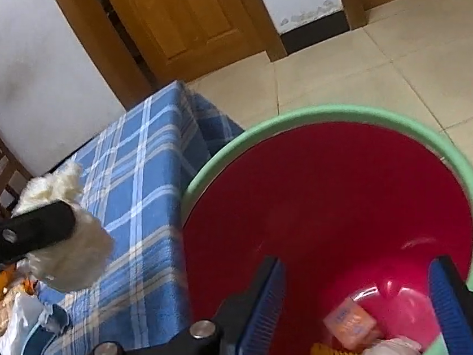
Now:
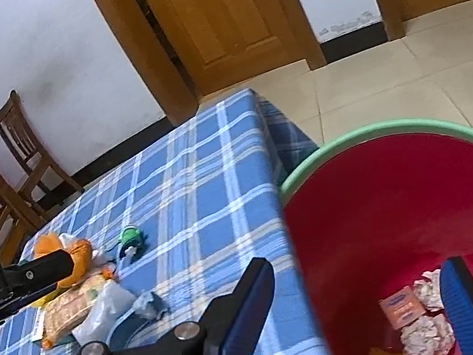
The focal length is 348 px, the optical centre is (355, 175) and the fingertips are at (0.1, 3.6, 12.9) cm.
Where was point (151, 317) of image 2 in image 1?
[56, 331]
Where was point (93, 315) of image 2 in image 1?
[11, 327]
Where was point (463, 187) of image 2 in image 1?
[394, 182]
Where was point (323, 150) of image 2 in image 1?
[232, 144]
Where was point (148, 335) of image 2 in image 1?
[57, 349]
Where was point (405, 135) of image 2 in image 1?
[324, 124]
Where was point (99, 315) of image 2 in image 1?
[14, 327]
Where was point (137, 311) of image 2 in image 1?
[42, 325]
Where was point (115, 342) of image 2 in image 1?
out of view
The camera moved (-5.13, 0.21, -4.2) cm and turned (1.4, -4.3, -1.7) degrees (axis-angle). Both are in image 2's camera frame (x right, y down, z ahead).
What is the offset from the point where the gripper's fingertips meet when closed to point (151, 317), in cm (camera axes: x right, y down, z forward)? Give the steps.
Same point in image 1: (56, 331)
Lens distortion: too large to triangulate
Depth ≈ 21.5 cm
Right of the camera ≈ -15.5 cm
Down from the camera ≈ 10.8 cm
Offset = (right, down, depth) − fingertips = (-15.5, 10.8, 21.5) − (0.1, 3.6, 12.9) = (-15.6, 7.2, 8.6) cm
Between the fingers? no
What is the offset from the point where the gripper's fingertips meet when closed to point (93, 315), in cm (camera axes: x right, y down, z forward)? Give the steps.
Same point in image 1: (11, 327)
Lens distortion: too large to triangulate
Depth ≈ 20.6 cm
Right of the camera ≈ -21.3 cm
Down from the camera ≈ 11.4 cm
Offset = (right, down, depth) − fingertips = (-21.3, 11.4, 20.6) − (0.1, 3.6, 12.9) = (-21.4, 7.8, 7.7) cm
Between the fingers? no
